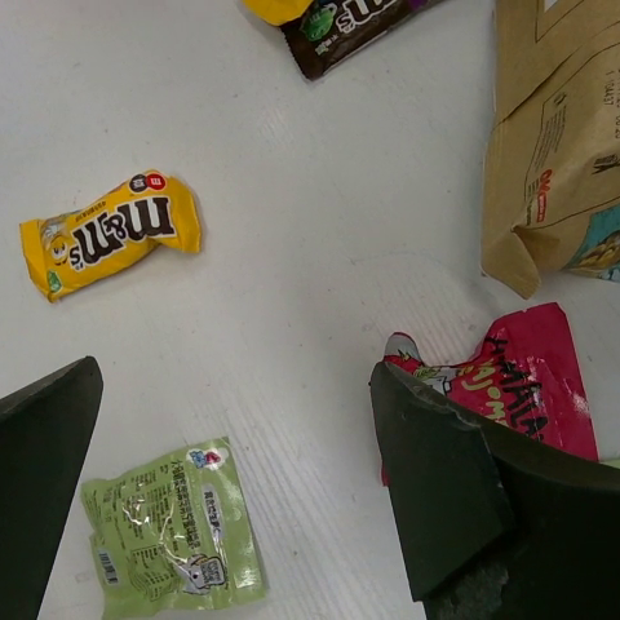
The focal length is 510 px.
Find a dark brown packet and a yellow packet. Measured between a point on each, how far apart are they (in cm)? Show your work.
Dark brown packet: pixel (331, 31), depth ≈ 31.8 cm
Yellow packet: pixel (76, 248), depth ≈ 32.9 cm
Difference across the image ≈ 21.4 cm
Depth difference = 32.9 − 31.8 = 1.1 cm
Distance = √(difference across the image² + depth difference²) = √(21.4² + 1.1²) = 21.4 cm
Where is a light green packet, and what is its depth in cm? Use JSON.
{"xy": [173, 548], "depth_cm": 28.7}
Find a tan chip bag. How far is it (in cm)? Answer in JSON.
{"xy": [579, 149], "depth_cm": 18.2}
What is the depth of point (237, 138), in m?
0.334
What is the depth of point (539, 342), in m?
0.249
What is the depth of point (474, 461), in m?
0.081
